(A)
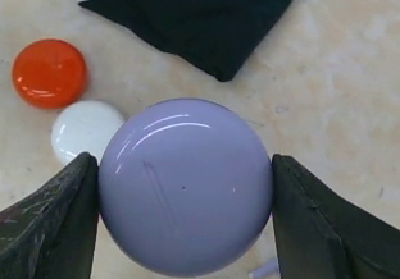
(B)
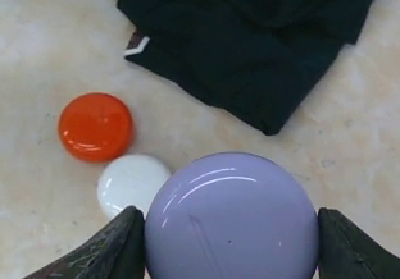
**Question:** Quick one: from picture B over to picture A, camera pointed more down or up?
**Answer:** down

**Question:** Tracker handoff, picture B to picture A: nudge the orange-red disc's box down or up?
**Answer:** up

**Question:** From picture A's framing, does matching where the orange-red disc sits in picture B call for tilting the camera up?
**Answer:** yes

